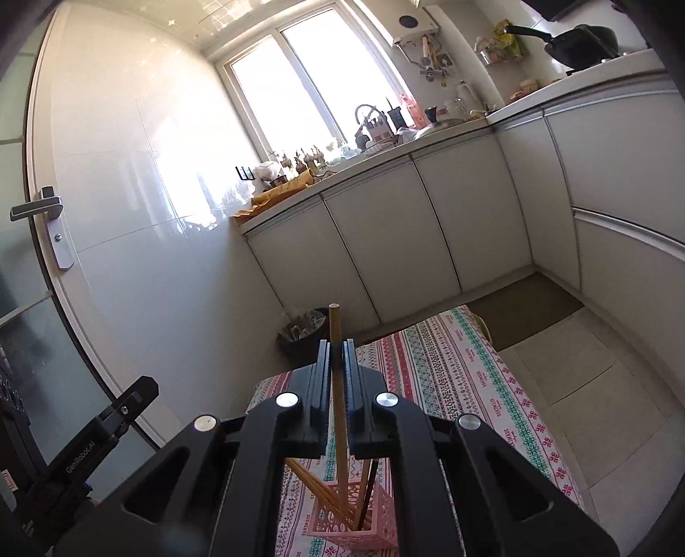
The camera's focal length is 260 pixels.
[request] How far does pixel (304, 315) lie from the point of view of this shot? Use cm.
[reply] about 117 centimetres
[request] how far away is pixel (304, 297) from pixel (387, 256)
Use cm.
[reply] about 42 centimetres
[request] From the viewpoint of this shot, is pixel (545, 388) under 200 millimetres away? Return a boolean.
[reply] false
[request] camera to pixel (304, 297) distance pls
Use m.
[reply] about 1.20 metres
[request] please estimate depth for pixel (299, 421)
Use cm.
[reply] about 7 centimetres
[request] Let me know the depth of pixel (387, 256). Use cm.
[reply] about 108 centimetres
